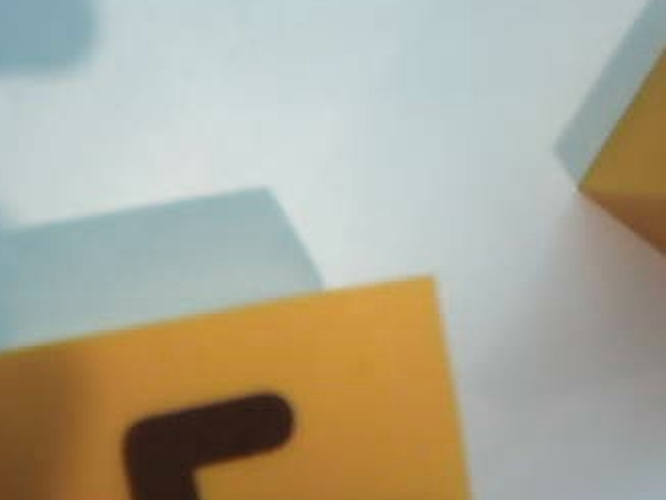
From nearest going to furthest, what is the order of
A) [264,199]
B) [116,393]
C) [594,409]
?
[116,393]
[264,199]
[594,409]

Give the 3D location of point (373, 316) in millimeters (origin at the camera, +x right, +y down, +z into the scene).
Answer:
(4, 7, 93)

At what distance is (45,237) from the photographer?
0.13 metres

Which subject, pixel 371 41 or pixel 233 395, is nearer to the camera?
pixel 233 395

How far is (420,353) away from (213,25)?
0.07m

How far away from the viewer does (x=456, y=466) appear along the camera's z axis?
0.09 metres

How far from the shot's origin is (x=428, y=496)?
3.60 inches

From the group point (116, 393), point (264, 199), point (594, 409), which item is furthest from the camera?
point (594, 409)

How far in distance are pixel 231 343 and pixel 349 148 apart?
61 millimetres

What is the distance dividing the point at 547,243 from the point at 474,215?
0.01 meters

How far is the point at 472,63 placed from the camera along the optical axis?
14.7 cm

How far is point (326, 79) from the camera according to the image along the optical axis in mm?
140

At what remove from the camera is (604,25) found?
153 millimetres

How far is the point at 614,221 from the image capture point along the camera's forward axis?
15.9 cm

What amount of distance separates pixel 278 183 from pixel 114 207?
0.03 m

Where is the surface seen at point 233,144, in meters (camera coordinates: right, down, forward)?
(-0.015, -0.016, 0.138)

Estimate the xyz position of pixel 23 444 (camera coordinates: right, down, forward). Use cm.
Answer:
(-2.8, 1.8, 8.3)

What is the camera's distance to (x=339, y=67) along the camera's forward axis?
0.14 m

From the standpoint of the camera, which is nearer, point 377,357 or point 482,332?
point 377,357

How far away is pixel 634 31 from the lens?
15.5 cm

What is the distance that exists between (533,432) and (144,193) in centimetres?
7.8

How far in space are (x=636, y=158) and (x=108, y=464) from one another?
98 millimetres

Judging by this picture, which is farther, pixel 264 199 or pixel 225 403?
pixel 264 199
